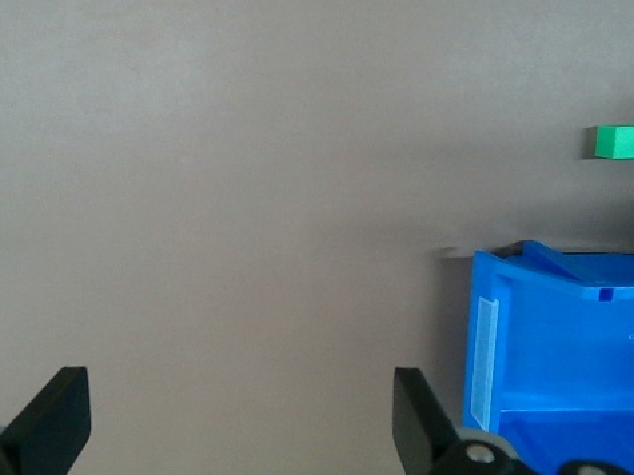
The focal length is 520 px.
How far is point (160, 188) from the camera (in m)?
0.606
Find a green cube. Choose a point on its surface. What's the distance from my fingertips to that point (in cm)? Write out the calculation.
Where the fingertips would meet: at (242, 401), depth ≈ 16.4 cm
Green cube: at (619, 143), depth ≈ 55.4 cm
Forward = object depth - fingertip depth = 55.4 - 16.4 = 39.0 cm
Right of the fingertips ≈ 38.4 cm
Down from the fingertips ≈ -13.0 cm
Straight-line distance = sqrt(forward^2 + right^2 + down^2) = sqrt(39.0^2 + 38.4^2 + (-13.0)^2) = 56.3 cm
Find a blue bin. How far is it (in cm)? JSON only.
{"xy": [583, 354], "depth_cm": 62.6}
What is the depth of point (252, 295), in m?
0.626
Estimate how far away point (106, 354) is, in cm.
64.5
